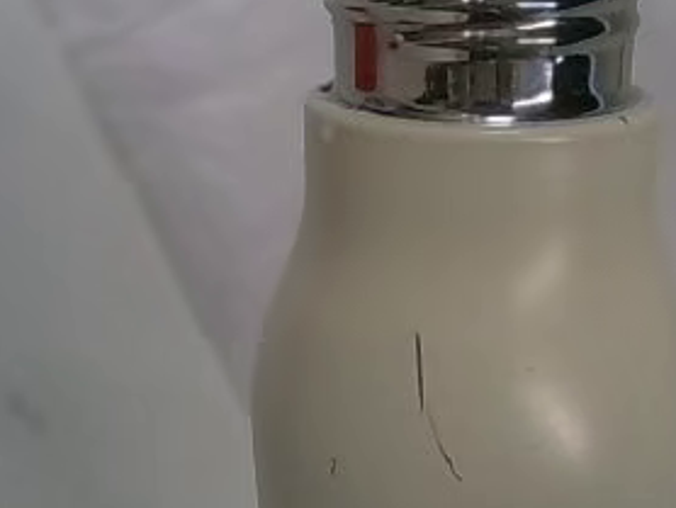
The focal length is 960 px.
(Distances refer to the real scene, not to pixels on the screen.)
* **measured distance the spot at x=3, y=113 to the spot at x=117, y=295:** 10.0 centimeters
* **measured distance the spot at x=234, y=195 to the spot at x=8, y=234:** 19.3 centimeters
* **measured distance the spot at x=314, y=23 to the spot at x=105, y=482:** 30.9 centimeters
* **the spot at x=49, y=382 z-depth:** 38.8 centimeters
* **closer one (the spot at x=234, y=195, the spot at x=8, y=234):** the spot at x=8, y=234
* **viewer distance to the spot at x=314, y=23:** 57.9 centimeters
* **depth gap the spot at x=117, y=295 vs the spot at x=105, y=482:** 8.4 centimeters
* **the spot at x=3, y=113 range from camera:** 47.0 centimeters
